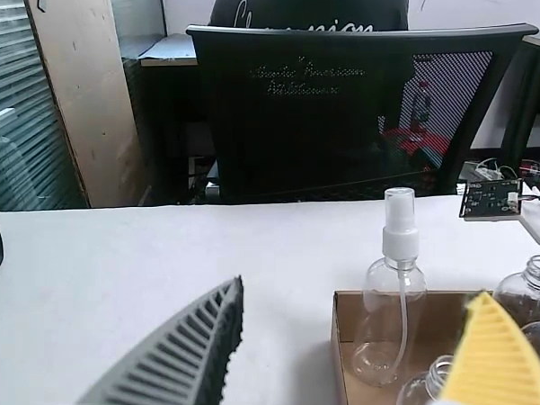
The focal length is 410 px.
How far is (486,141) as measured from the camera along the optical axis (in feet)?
6.061

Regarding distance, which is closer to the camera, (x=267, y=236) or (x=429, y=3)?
(x=267, y=236)

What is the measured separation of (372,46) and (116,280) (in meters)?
0.431

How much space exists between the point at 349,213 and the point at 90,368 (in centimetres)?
31.4

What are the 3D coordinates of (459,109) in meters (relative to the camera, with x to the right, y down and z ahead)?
(0.288, -0.141, 0.625)

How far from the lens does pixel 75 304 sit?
370 mm

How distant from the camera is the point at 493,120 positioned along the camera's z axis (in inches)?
70.53

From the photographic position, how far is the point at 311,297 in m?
0.383

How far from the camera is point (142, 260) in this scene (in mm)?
422

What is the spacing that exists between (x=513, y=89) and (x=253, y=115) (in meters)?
1.539

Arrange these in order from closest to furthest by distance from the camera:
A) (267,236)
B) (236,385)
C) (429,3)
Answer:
(236,385), (267,236), (429,3)

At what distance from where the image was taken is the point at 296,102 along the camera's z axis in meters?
0.595

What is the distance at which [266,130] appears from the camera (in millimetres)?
625

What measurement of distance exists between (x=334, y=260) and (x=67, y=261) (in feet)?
0.897

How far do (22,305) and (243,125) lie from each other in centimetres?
37.3

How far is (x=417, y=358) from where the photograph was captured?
32.5 centimetres

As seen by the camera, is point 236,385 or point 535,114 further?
point 535,114

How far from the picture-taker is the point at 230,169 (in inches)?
26.05

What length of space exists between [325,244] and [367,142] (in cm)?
26.2

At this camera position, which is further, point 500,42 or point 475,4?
point 475,4

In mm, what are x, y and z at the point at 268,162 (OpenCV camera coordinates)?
(-3, -65, 663)

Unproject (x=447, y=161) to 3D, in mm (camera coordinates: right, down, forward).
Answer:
(290, -67, 672)

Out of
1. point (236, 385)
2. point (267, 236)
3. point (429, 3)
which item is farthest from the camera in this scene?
point (429, 3)
